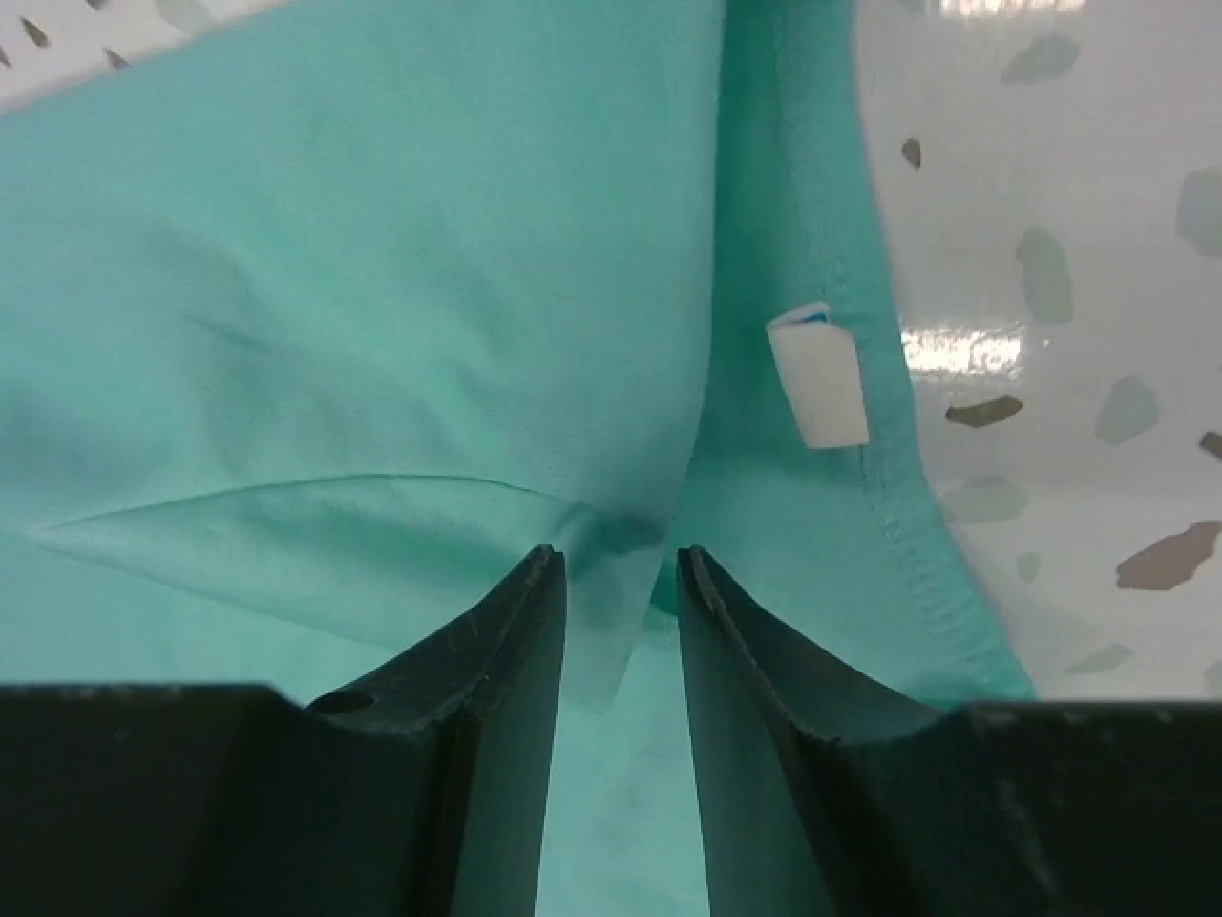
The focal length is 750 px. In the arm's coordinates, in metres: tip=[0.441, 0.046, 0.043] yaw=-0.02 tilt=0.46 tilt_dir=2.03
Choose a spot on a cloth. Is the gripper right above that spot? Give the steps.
Cloth: pixel (392, 295)
Going straight down, the gripper lands at: (646, 497)
Error right in the picture: about -0.057 m
Error up in the picture: about 0.043 m
Picture right, in the arm's axes = (cos(yaw), sin(yaw)) = (cos(-0.02), sin(-0.02)) = (1.000, -0.020)
Picture up, in the arm's axes = (-sin(yaw), cos(yaw)) = (0.020, 1.000)
Move = error right * picture right + error up * picture up = -0.057 * (1.000, -0.020) + 0.043 * (0.020, 1.000) = (-0.056, 0.044) m
Goal = tip + move = (0.441, 0.046) + (-0.056, 0.044) = (0.385, 0.090) m
Distance to move = sqrt((-0.056)^2 + 0.044^2) = 0.071 m
Lined up (within 0.02 m)? 0.071 >= 0.02, so no
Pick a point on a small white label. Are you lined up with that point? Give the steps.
Small white label: pixel (812, 352)
Going straight down, the gripper lands at: (646, 497)
Error right in the picture: about 0.033 m
Error up in the picture: about 0.036 m
Picture right, in the arm's axes = (cos(yaw), sin(yaw)) = (cos(-0.02), sin(-0.02)) = (1.000, -0.020)
Picture up, in the arm's axes = (-sin(yaw), cos(yaw)) = (0.020, 1.000)
Move = error right * picture right + error up * picture up = 0.033 * (1.000, -0.020) + 0.036 * (0.020, 1.000) = (0.034, 0.035) m
Goal = tip + move = (0.441, 0.046) + (0.034, 0.035) = (0.475, 0.081) m
Distance to move = sqrt(0.034^2 + 0.035^2) = 0.049 m
Lined up (within 0.02 m)? 0.049 >= 0.02, so no
